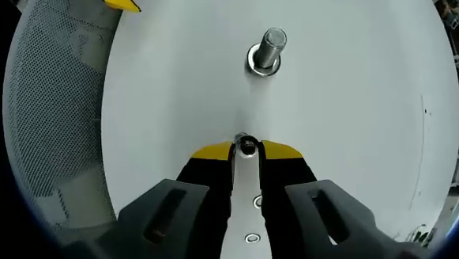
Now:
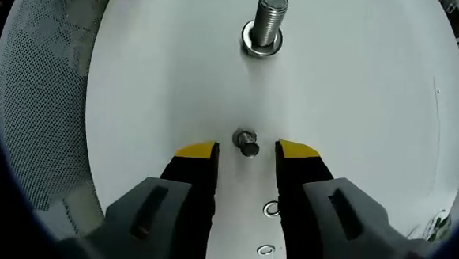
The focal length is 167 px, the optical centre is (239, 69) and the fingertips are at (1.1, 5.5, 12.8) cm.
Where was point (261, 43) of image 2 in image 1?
[262, 65]
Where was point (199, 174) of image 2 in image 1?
[216, 175]
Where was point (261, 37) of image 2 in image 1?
[263, 61]
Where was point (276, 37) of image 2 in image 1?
[276, 61]
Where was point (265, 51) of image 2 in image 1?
[266, 71]
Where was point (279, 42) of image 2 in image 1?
[277, 65]
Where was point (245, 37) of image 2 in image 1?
[249, 59]
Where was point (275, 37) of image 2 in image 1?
[274, 61]
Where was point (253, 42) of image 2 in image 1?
[255, 64]
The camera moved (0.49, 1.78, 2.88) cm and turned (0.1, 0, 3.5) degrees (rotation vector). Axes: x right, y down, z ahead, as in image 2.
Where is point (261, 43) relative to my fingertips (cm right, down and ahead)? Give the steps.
Same point in image 1: (262, 65)
Lens distortion: small
Corrected for the turn = (262, 65) rotated by (-0.1, 0, -3.5) degrees = (262, 64)
Parallax in y = 64 - 43 = 21 px
Pixels from centre = 64 - 69 = -5 px
Depth = (focal length × move down - pixels from centre × move ahead) / parallax = (167 × 1.78 - (-5) × 2.88) / 21 = (297.26 - (-14.4)) / 21 = 311.66 / 21 = 14.8 cm
Right of the camera = (x - centre x) × depth / focal length = (261 - 239) × 14.8 / 167 = 1.9 cm
Down from the camera = (y - centre y) × depth / focal length = (43 - 69) × 14.8 / 167 = -2.3 cm
Offset = (right, down, depth) - fingertips = (1.9, -2.3, 14.8) - (1.1, 5.5, 12.8) = (0.8, -7.8, 2.0) cm
Would closing now pinch that exact spot? no
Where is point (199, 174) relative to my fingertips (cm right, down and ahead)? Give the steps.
Same point in image 1: (216, 175)
Lens distortion: too large to triangulate
Depth ≈ 7.4 cm
Right of the camera ≈ -2.1 cm
Down from the camera ≈ 5.6 cm
Offset = (right, down, depth) - fingertips = (-2.1, 5.6, 7.4) - (1.1, 5.5, 12.8) = (-3.2, 0.1, -5.4) cm
Would closing now pinch that exact spot? no
